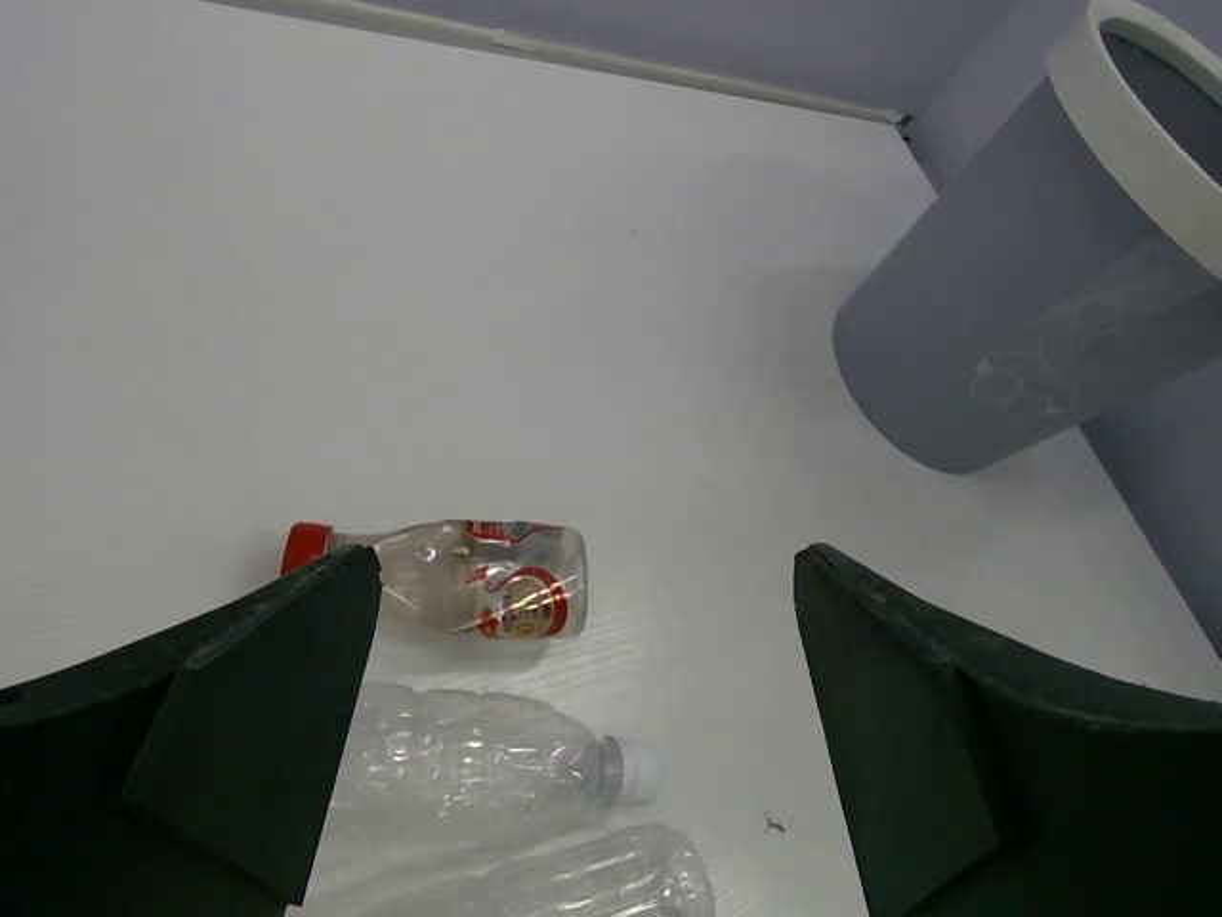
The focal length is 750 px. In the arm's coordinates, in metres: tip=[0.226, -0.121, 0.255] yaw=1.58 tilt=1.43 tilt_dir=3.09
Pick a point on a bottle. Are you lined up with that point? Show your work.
Bottle: pixel (455, 577)
Spot straight below the gripper: (388, 752)
Gap right in the image ≈ 0.016 m
Gap up in the image ≈ 0.077 m
Image right, in the arm's axes = (cos(yaw), sin(yaw)) = (cos(1.58), sin(1.58)) = (-0.009, 1.000)
Image up, in the arm's axes = (-sin(yaw), cos(yaw)) = (-1.000, -0.009)
Move = gap right · image right + gap up · image up = 0.016 · (-0.009, 1.000) + 0.077 · (-1.000, -0.009) = (-0.077, 0.015) m
Target = tip + move = (0.226, -0.121) + (-0.077, 0.015) = (0.149, -0.106) m
Length of the move = √((-0.077)² + 0.015²) = 0.078 m
Lined up (within 0.02 m)? 0.078 ≥ 0.02, so no
